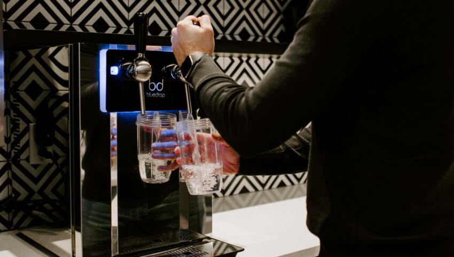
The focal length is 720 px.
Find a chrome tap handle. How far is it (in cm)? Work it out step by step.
Location: (140, 60)
Edges: (140, 12), (141, 114)
Size in the image = √((141 - 140)² + (114 - 12)²) = 102 px
Physical size ≈ 20.5 cm
Distance = focal length · physical size / size in the image = 720 · 20.5 / 102 = 144.7 cm
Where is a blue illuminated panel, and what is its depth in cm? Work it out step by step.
Location: (128, 88)
Edges: (99, 74), (184, 90)
Size in the image = √((184 - 99)² + (90 - 74)²) = 86 px
Physical size ≈ 18.2 cm
Distance = focal length · physical size / size in the image = 720 · 18.2 / 86 = 152.4 cm
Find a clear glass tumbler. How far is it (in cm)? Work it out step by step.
Location: (200, 156)
Edges: (192, 120), (206, 194)
Size in the image = √((206 - 192)² + (194 - 120)²) = 75 px
Physical size ≈ 14.8 cm
Distance = focal length · physical size / size in the image = 720 · 14.8 / 75 = 142.1 cm
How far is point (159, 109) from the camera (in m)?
1.578
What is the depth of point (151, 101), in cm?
157.0
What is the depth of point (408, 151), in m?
1.147
